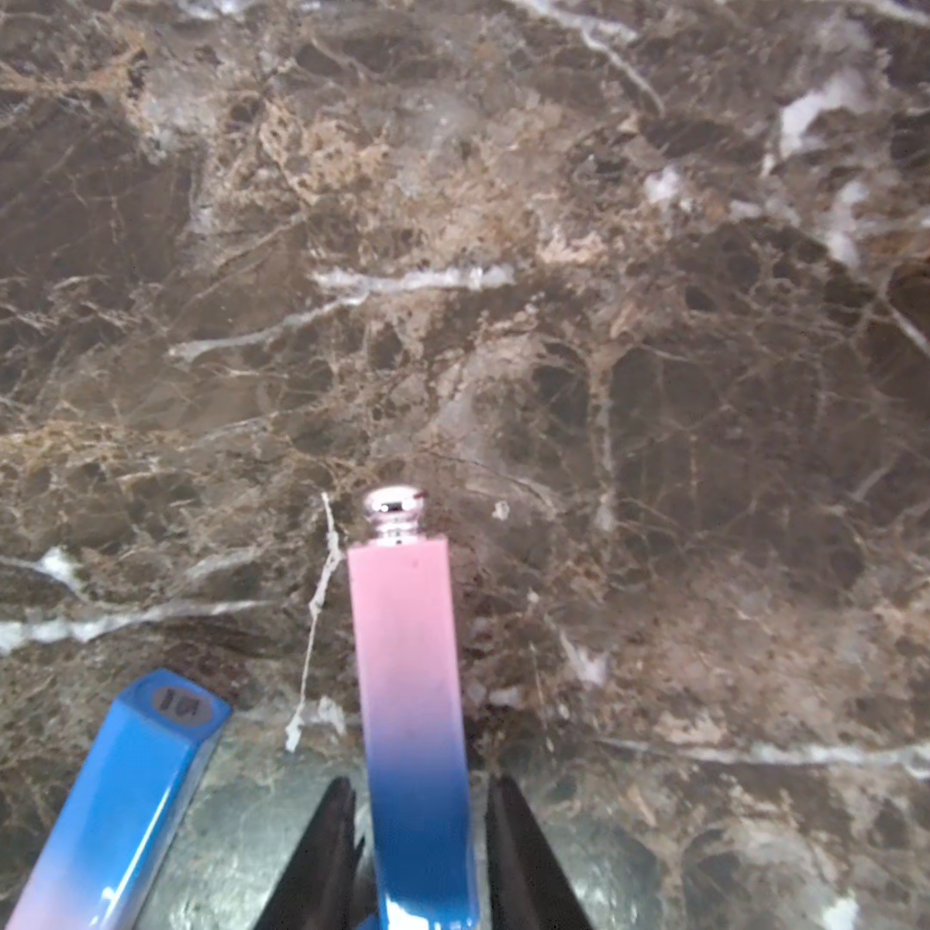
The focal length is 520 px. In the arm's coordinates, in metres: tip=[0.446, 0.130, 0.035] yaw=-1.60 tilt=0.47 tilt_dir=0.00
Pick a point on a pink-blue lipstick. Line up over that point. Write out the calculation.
Pink-blue lipstick: pixel (406, 645)
Going straight down, the gripper lands at: (422, 749)
Gap right in the picture ≈ -0.003 m
Gap up in the picture ≈ 0.019 m
Picture right, in the arm's axes = (cos(yaw), sin(yaw)) = (cos(-1.60), sin(-1.60)) = (-0.029, -1.000)
Picture up, in the arm's axes = (-sin(yaw), cos(yaw)) = (1.000, -0.029)
Move = gap right × picture right + gap up × picture up = -0.003 × (-0.029, -1.000) + 0.019 × (1.000, -0.029) = (0.019, 0.002) m
Goal = tip + move = (0.446, 0.130) + (0.019, 0.002) = (0.465, 0.132) m
Distance to move = √(0.019² + 0.002²) = 0.019 m
Lined up before the move (within 0.02 m)? 0.019 < 0.02, so yes
